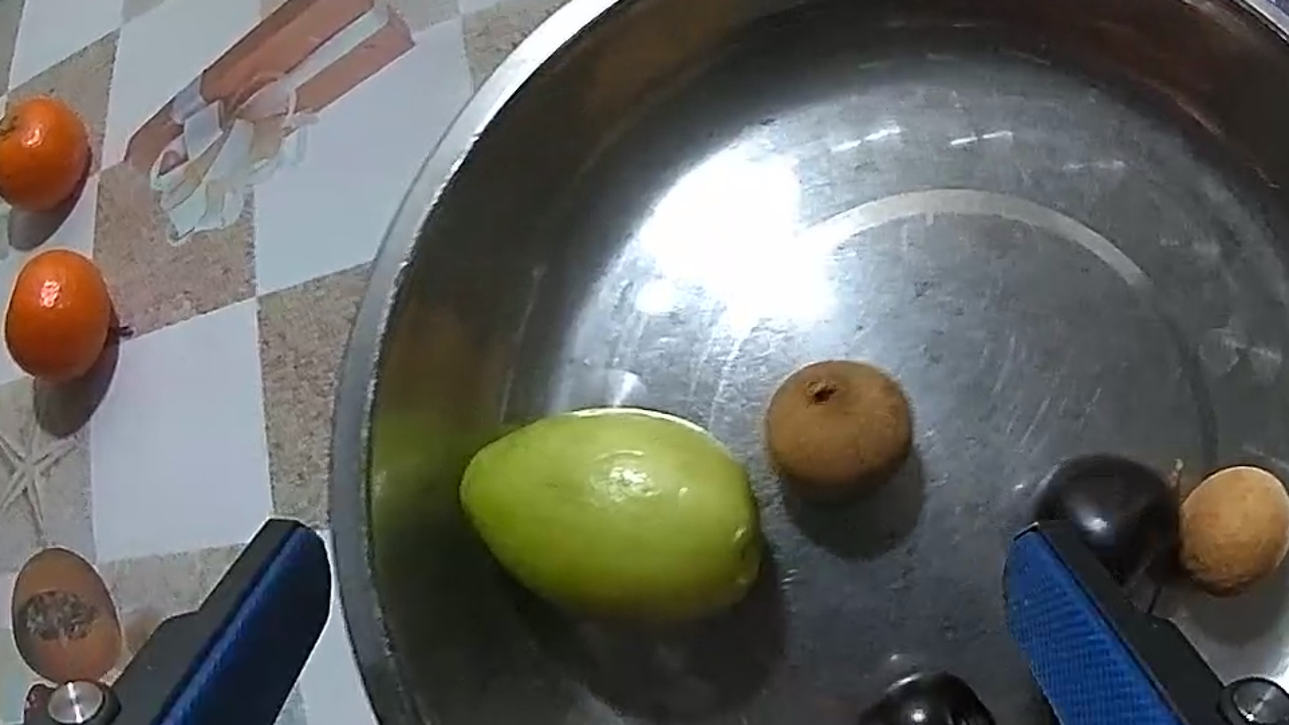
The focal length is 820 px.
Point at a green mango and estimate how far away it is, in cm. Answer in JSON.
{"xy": [613, 515], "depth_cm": 12.8}
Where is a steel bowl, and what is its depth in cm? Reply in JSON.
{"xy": [934, 4], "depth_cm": 17.1}
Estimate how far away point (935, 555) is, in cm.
15.0
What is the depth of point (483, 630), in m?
0.145
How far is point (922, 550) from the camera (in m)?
0.151
